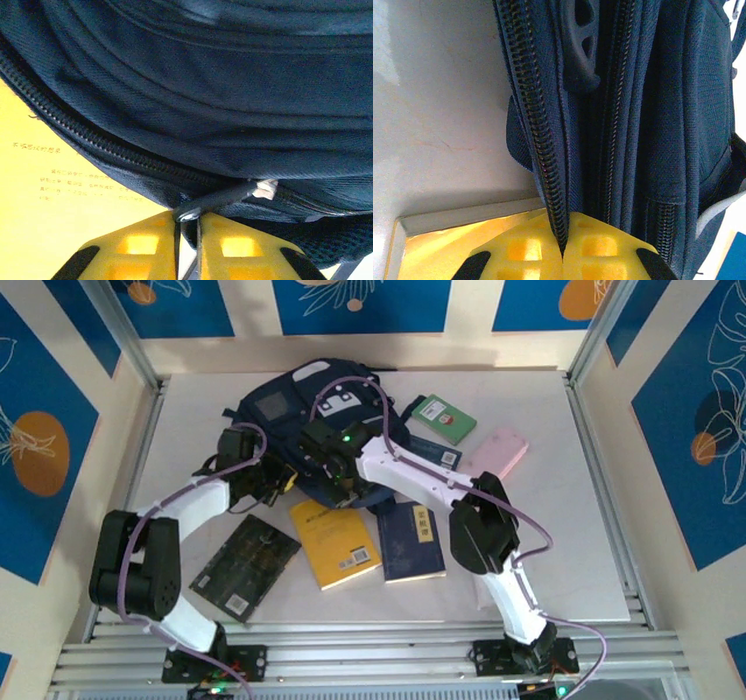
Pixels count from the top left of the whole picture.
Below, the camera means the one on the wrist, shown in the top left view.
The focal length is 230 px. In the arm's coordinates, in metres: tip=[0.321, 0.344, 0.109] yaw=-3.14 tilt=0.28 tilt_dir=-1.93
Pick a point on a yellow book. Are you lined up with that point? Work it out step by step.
Yellow book: pixel (46, 192)
Where the gripper would land: (186, 211)
Offset right in the picture ≈ -0.094 m
Offset up in the picture ≈ -0.019 m (measured parallel to the ground, though from here the point appears above the landing spot)
Picture right, in the arm's axes = (cos(yaw), sin(yaw)) = (cos(-3.14), sin(-3.14)) = (-1.000, -0.002)
Picture up, in the arm's axes = (-sin(yaw), cos(yaw)) = (0.002, -1.000)
Move = offset right × picture right + offset up × picture up = -0.094 × (-1.000, -0.002) + (-0.019) × (0.002, -1.000) = (0.094, 0.019) m
Target = tip + move = (0.321, 0.344) + (0.094, 0.019) = (0.415, 0.363) m
Distance to move = √(0.094² + 0.019²) = 0.096 m
Lined up (within 0.02 m)? 0.096 ≥ 0.02, so no
